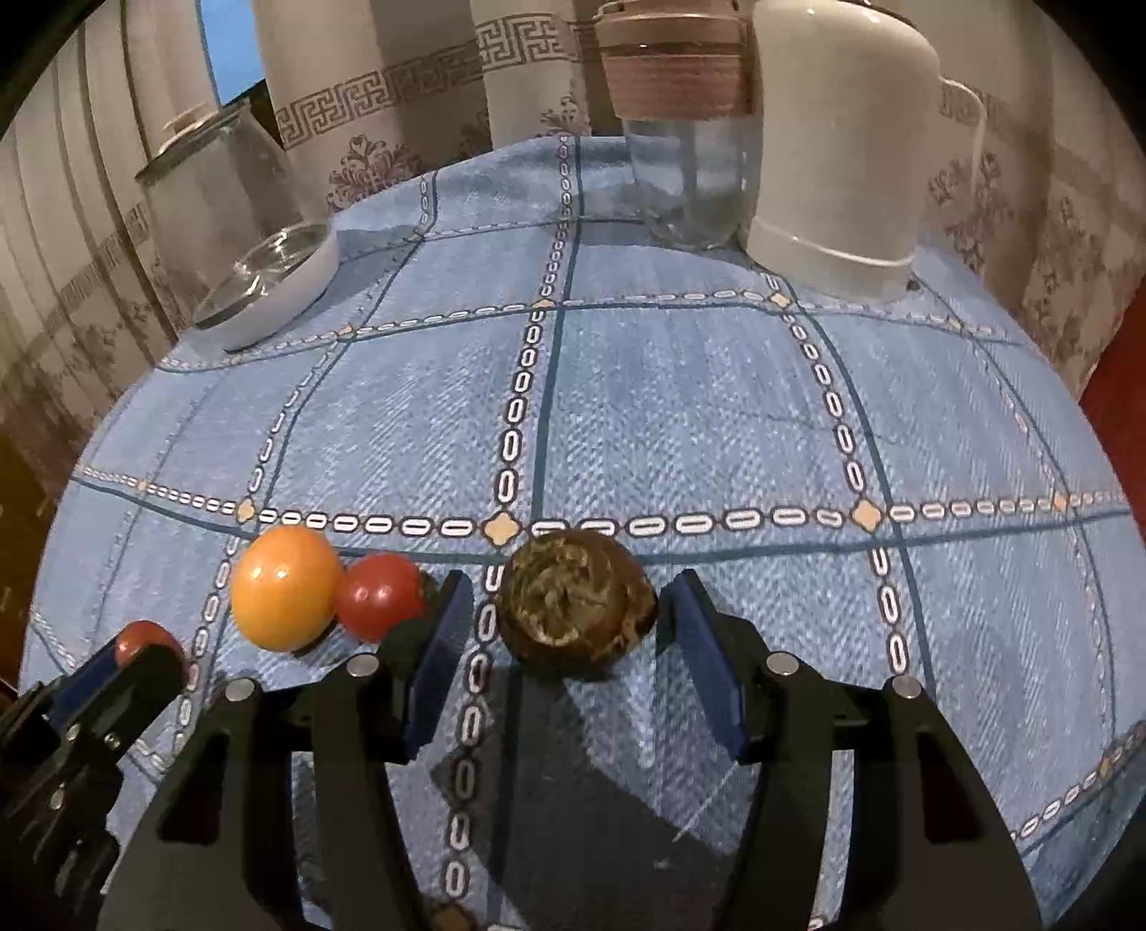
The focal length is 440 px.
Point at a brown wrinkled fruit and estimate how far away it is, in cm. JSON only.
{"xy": [577, 602], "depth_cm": 10.5}
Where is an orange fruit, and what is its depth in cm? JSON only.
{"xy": [285, 588], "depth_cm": 10.9}
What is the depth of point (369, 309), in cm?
25.2
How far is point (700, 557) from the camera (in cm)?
12.7
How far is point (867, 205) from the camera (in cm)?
16.4
